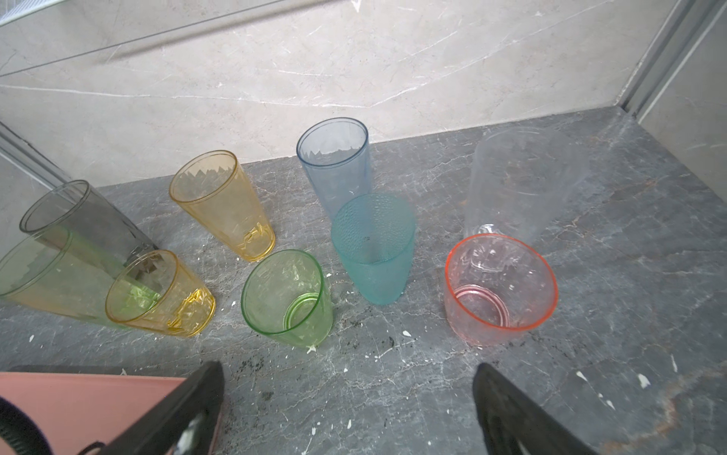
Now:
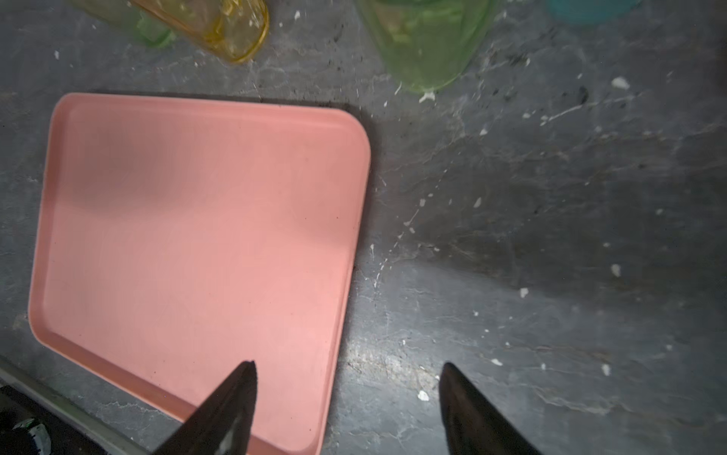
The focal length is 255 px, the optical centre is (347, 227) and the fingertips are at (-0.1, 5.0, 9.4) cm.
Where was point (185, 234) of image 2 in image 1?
out of view
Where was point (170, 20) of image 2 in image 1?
[144, 325]
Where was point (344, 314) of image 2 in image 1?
out of view
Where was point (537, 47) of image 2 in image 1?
[364, 316]
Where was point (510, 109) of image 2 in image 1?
[357, 353]
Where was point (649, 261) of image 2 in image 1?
[455, 451]
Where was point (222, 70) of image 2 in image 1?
[175, 342]
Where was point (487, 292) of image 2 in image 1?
out of view
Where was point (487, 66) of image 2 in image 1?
[342, 328]
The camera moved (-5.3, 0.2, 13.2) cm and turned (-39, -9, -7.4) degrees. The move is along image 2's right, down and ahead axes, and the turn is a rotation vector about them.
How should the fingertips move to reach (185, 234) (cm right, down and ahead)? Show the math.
Same point in image 1: out of view, so can't triangulate
Estimated depth: about 24.7 cm
Right of the camera = (x - centre x) * depth / focal length = (185 - 347) * 24.7 / 255 = -15.7 cm
Down from the camera = (y - centre y) * depth / focal length = (234 - 227) * 24.7 / 255 = 0.7 cm
Offset = (right, down, depth) - fingertips = (-15.7, 0.7, 24.7) - (-0.1, 5.0, 9.4) = (-15.6, -4.3, 15.3) cm
Is that point where the fingertips would close? no
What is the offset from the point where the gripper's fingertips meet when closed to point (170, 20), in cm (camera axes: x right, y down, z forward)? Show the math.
Same point in image 1: (144, 325)
Lens distortion: small, but non-square pixels can throw off triangulation
Estimated depth: about 17.2 cm
Right of the camera: about -11.9 cm
Down from the camera: about -13.1 cm
Offset = (right, down, depth) - fingertips = (-11.9, -13.1, 17.2) - (-0.1, 5.0, 9.4) = (-11.8, -18.1, 7.8) cm
Is that point where the fingertips would close? no
